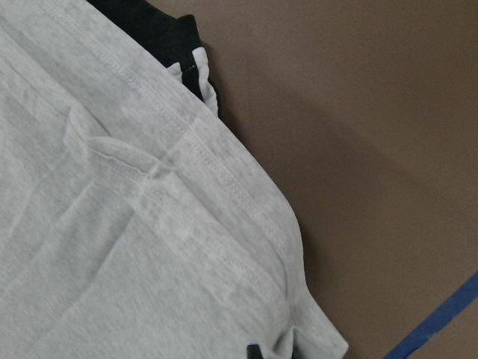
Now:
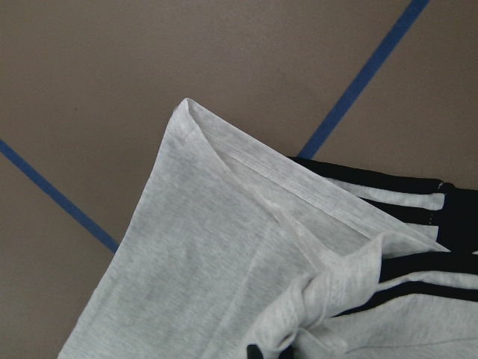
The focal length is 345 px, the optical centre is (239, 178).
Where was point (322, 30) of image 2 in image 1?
out of view
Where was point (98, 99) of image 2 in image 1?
out of view
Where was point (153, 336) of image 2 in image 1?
out of view
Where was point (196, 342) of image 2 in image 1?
out of view
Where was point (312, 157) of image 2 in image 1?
out of view
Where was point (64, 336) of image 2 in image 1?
out of view
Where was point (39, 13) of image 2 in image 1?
out of view
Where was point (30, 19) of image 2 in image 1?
out of view
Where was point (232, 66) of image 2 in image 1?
out of view
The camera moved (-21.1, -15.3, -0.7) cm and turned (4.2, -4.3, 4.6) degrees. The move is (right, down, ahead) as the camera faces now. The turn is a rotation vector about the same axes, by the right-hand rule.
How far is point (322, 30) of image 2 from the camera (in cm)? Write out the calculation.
Same point in image 1: out of view, so can't triangulate
Depth ≈ 25.2 cm
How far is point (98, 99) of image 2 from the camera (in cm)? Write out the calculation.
Same point in image 1: out of view, so can't triangulate
Depth ≈ 29.7 cm
